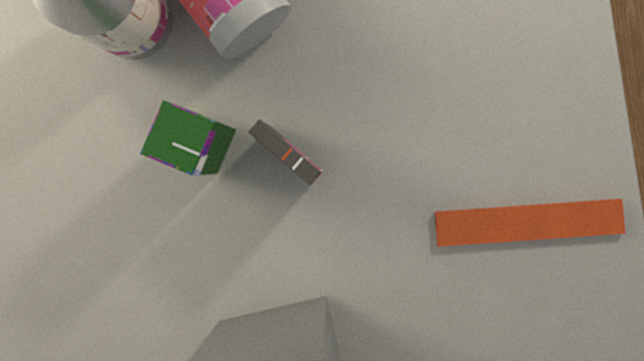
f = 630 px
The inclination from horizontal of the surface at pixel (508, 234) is 0°.
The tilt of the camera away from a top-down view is 2°.
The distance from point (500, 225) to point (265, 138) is 18.0 centimeters.
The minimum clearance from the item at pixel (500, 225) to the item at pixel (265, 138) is 8.4 centimeters.
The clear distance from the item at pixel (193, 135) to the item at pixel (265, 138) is 1.8 centimeters.
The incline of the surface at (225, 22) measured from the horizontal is 27°.
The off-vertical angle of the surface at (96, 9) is 29°.
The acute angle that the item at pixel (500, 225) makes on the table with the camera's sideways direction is 4°.
